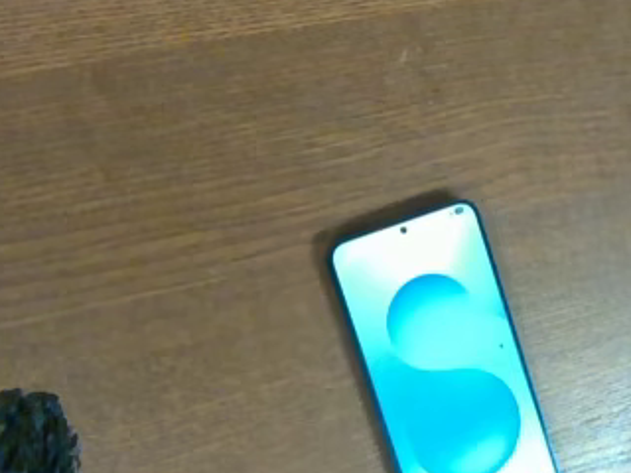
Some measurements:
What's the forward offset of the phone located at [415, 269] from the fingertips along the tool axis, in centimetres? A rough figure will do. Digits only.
18
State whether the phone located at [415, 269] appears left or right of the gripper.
right
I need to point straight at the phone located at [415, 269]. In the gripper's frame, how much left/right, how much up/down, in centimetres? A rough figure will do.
right: 1 and down: 8
